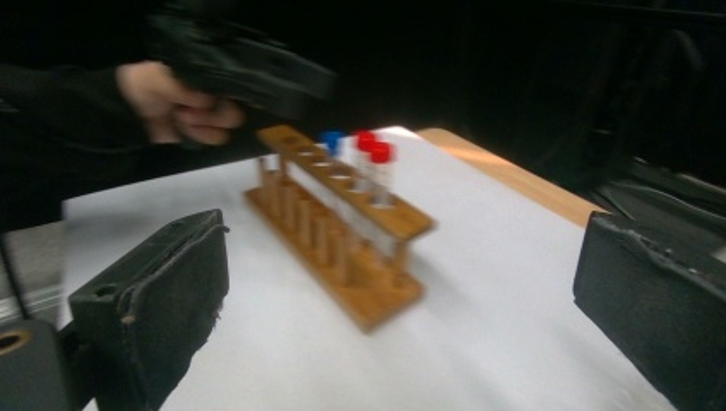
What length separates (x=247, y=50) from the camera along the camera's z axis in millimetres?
292

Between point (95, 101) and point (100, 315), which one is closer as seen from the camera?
point (100, 315)

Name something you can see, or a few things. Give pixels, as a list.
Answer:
- wooden rack [338,220]

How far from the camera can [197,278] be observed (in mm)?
76

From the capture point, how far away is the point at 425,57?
59.31 inches

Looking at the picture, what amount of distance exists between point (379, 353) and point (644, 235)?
24.2 cm

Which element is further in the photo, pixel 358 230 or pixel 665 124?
pixel 665 124

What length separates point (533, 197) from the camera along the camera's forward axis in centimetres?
51.5

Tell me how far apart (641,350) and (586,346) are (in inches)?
10.48

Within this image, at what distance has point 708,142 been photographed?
66.30 inches

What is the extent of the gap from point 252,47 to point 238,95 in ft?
0.159

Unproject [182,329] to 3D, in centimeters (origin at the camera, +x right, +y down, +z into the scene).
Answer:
(-3.5, 2.4, 7.1)

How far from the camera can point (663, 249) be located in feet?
0.225

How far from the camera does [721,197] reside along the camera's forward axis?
1.668 m

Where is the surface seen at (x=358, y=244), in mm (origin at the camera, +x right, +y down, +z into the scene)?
(-3, 37, 358)

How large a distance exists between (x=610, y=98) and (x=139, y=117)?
163.0 cm

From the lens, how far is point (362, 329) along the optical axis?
11.79 inches

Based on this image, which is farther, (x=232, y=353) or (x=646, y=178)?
(x=646, y=178)
